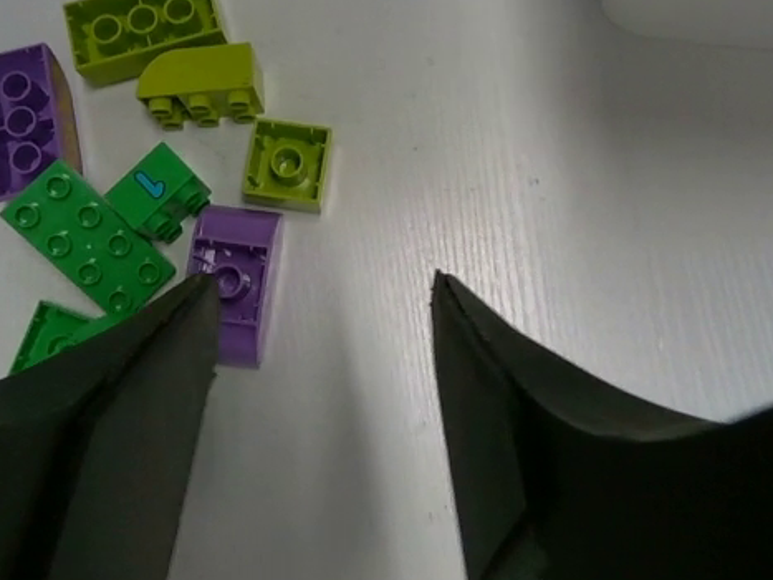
<question>You're trying to reach the yellow-green lego @ (121, 29). Move left or right?</question>
<answer>left</answer>
<question>Along the line the hand is pointing, how far ahead of the fingertips does the yellow-green lego @ (121, 29) lie?</question>
<answer>15.3 cm</answer>
<question>Could you estimate how far the purple brick @ (22, 87) is from the fingertips of the gripper?</question>
<answer>20.0 cm</answer>
